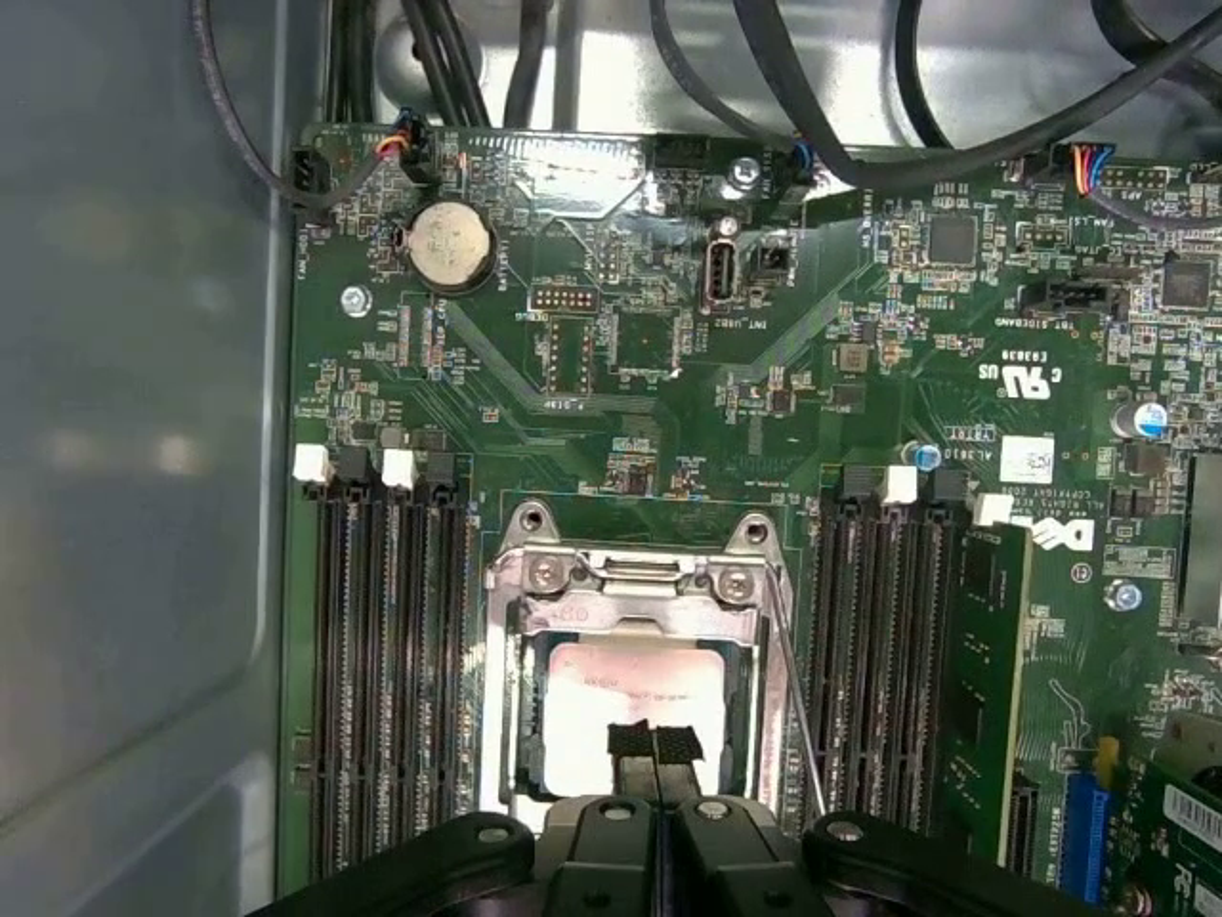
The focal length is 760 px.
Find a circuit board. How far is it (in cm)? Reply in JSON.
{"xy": [951, 383], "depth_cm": 18.9}
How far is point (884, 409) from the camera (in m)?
0.189
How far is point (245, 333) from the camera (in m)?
0.175
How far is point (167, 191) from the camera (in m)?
0.143
